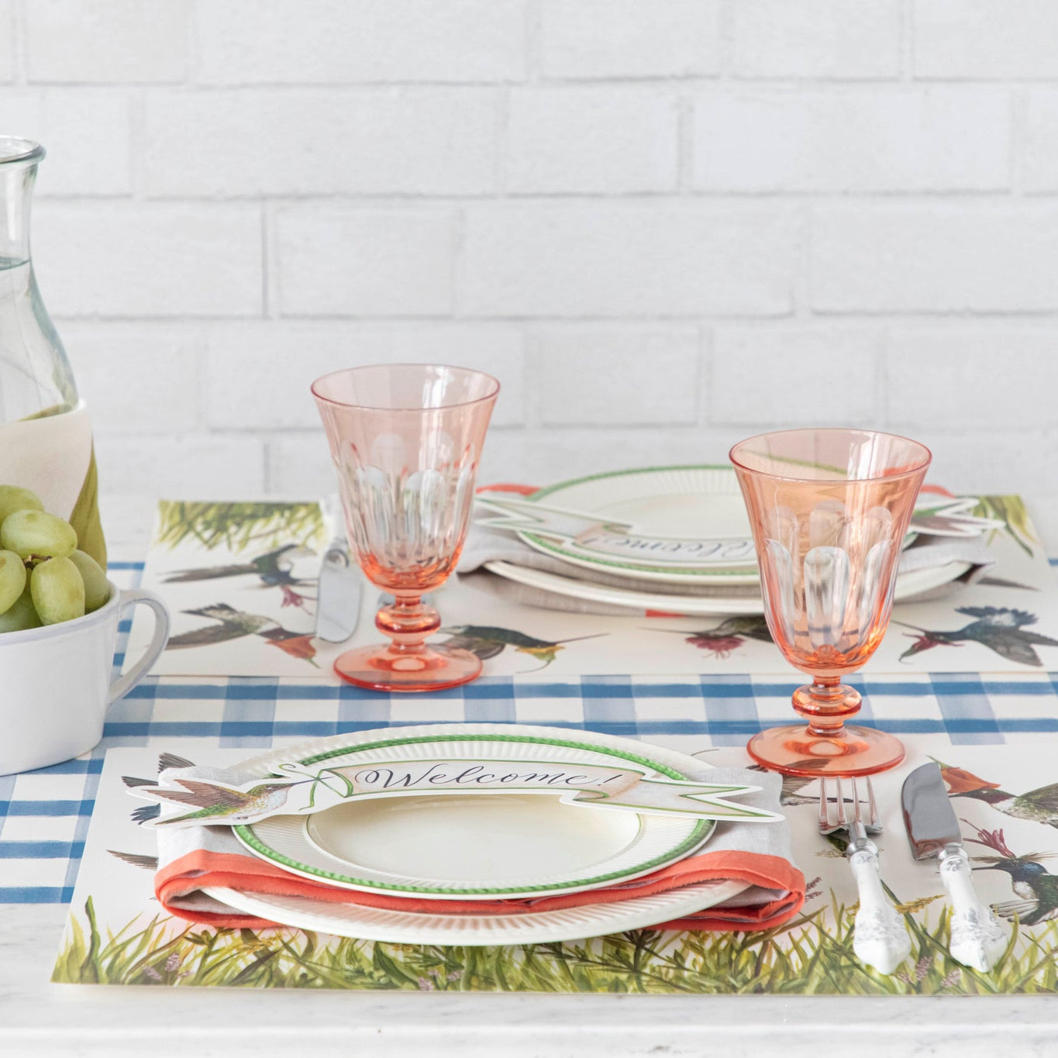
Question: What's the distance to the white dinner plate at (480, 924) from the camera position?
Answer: Seen from the camera, the white dinner plate at (480, 924) lies at a depth of 0.953 m.

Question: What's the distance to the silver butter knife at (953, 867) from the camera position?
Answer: Seen from the camera, the silver butter knife at (953, 867) lies at a depth of 1.004 m.

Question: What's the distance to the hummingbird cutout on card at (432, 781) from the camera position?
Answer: Seen from the camera, the hummingbird cutout on card at (432, 781) lies at a depth of 1.069 m.

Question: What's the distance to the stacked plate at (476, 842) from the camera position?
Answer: Seen from the camera, the stacked plate at (476, 842) lies at a depth of 1.040 m.

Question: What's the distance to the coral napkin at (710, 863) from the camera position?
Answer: Seen from the camera, the coral napkin at (710, 863) lies at a depth of 0.978 m.

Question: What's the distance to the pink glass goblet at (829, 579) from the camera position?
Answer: Seen from the camera, the pink glass goblet at (829, 579) lies at a depth of 1.135 m.

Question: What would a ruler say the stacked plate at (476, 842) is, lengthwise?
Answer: Tip to tip, the stacked plate at (476, 842) measures about 0.218 m.

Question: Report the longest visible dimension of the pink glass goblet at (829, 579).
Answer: From one end to the other, the pink glass goblet at (829, 579) is roughly 0.178 m.

